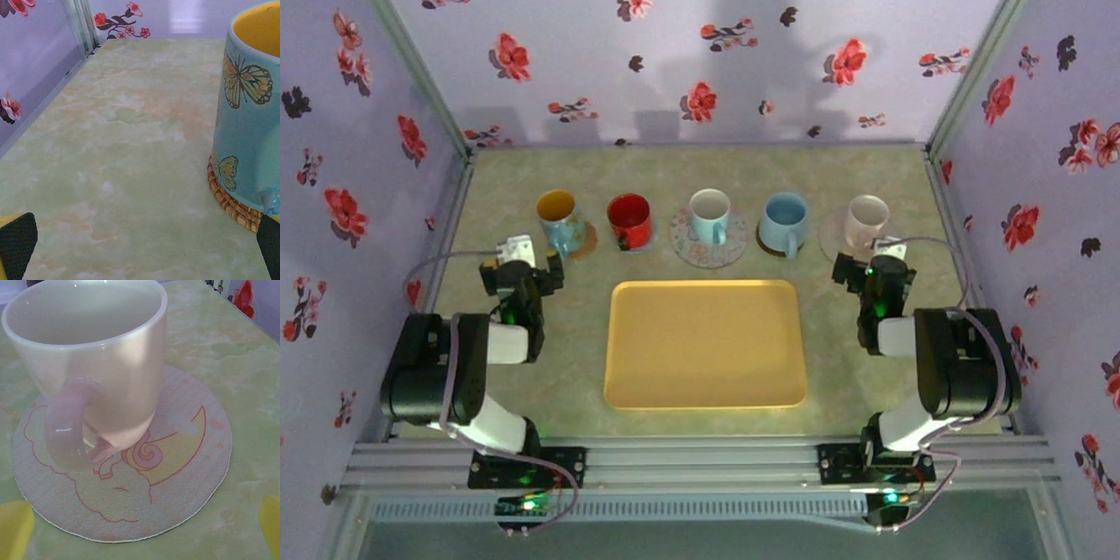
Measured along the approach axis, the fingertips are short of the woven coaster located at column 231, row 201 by 0.062m.
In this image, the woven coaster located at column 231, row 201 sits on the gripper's right.
